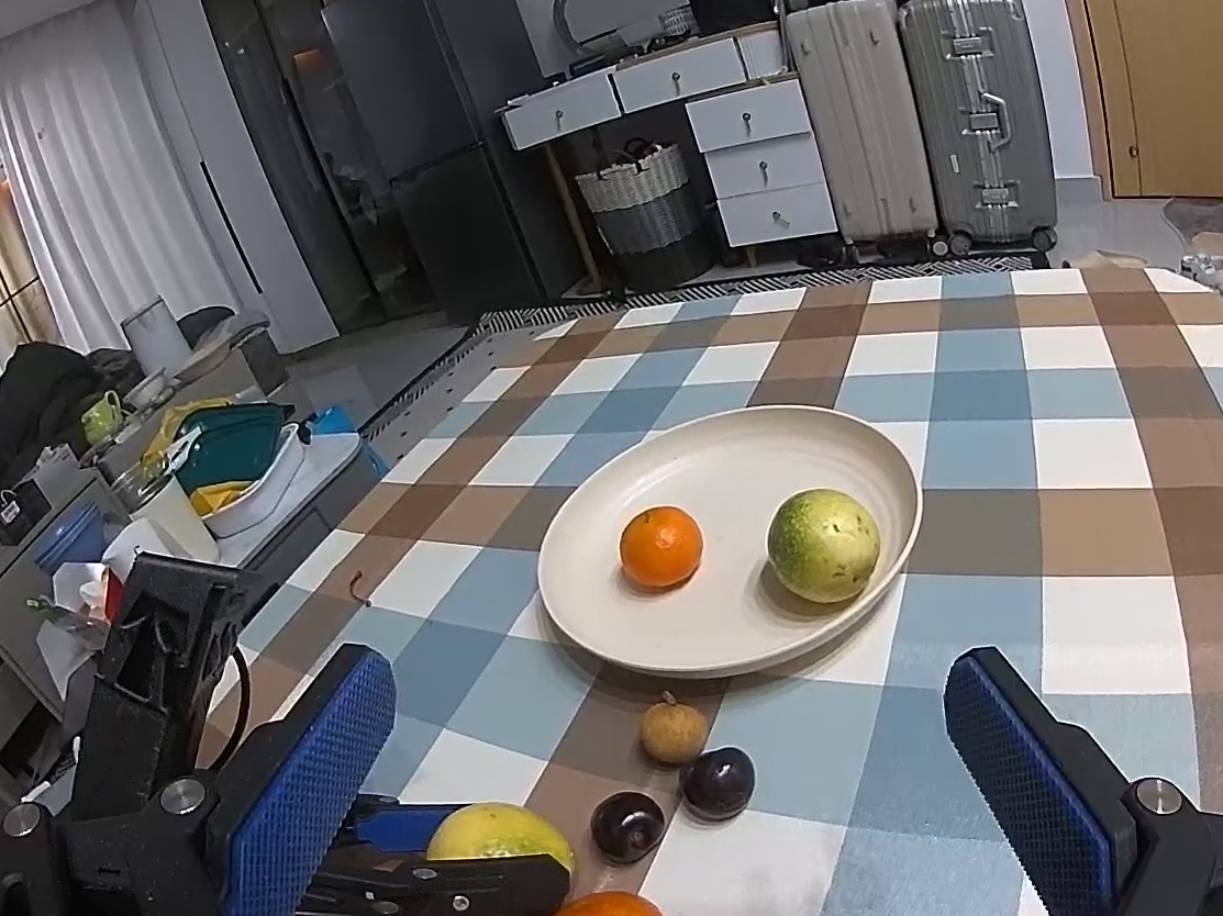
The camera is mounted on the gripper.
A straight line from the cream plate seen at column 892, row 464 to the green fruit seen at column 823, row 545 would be 0.094 metres long.
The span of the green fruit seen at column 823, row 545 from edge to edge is 0.052 metres.
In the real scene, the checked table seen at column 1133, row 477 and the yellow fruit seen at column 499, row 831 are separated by 0.352 metres, point to point.
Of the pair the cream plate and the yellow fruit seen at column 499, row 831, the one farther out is the cream plate.
